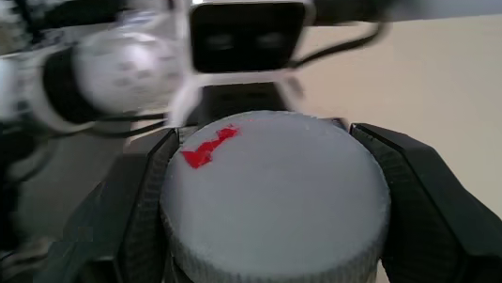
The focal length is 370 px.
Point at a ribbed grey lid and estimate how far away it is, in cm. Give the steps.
Location: (275, 199)
Endpoints: (164, 184), (385, 235)
Span in the image = √((385 − 164)² + (235 − 184)²) = 227 px
Actual span ≈ 4.5 cm
Distance from the camera = focal length × actual span ÷ span in the image = 370 × 4.5 ÷ 227 = 7.3 cm
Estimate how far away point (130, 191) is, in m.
0.069
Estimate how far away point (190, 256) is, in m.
0.068
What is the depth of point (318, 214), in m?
0.071
